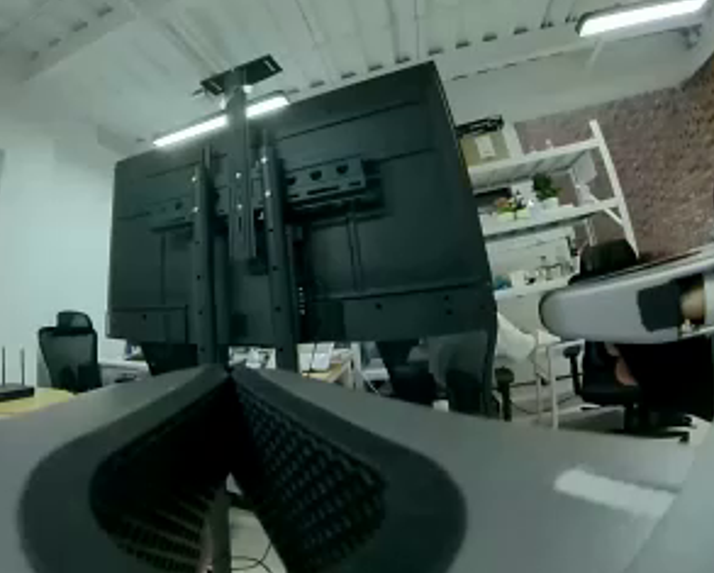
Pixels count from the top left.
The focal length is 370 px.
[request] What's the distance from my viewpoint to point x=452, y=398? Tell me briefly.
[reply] Close to 1.64 meters.
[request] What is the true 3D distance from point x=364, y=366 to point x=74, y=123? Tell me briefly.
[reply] Close to 2.93 meters.
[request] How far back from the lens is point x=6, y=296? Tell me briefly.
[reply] 1.57 meters from the camera.
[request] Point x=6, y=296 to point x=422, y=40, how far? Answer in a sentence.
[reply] I get 3.45 meters.
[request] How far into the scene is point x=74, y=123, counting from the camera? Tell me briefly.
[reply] 2.11 meters, roughly.
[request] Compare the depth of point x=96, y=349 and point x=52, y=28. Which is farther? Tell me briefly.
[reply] Probably point x=96, y=349.
